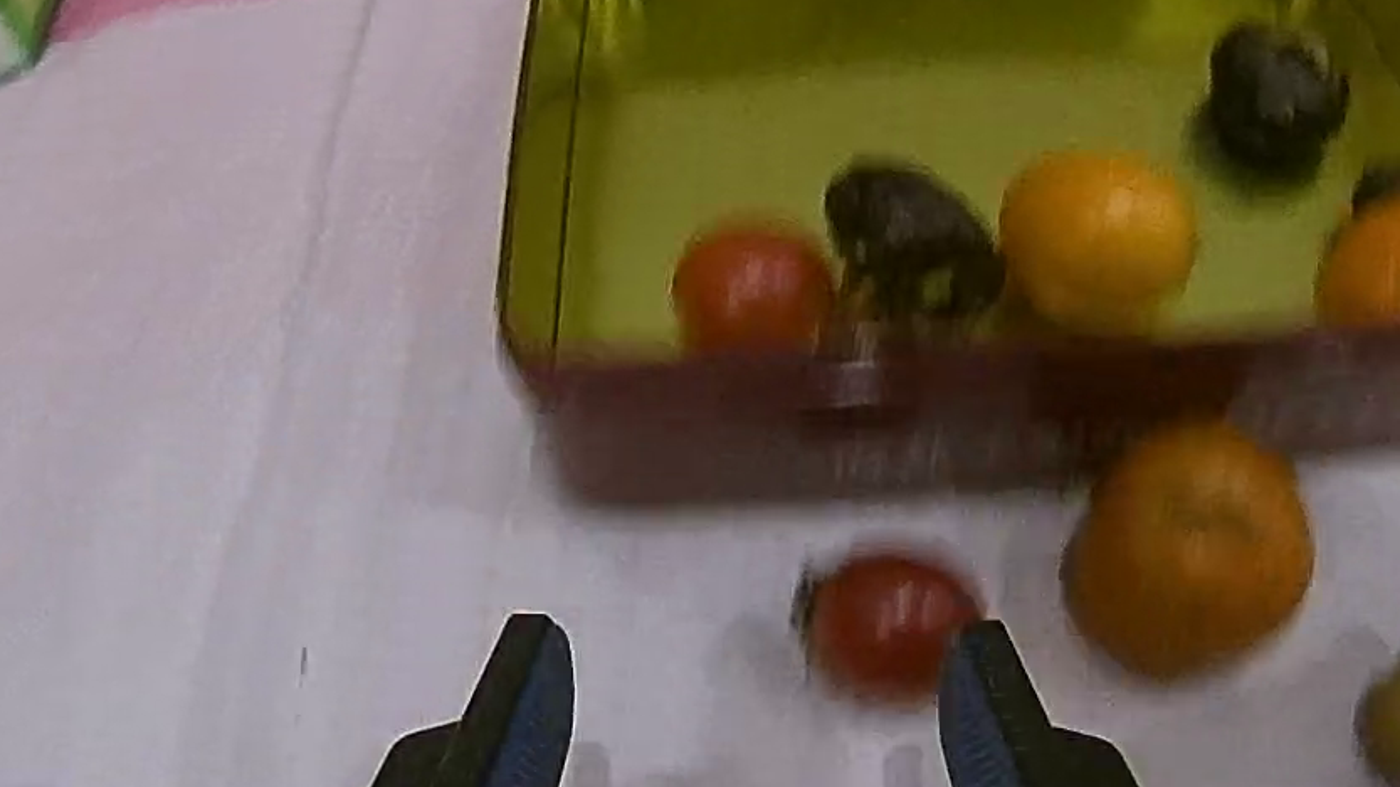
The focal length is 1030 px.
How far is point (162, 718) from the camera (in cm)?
16.9
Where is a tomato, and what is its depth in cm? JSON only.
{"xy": [879, 619], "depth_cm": 15.6}
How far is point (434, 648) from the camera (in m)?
0.18
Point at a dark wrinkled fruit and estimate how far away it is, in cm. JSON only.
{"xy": [916, 248], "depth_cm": 18.3}
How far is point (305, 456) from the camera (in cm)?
20.0
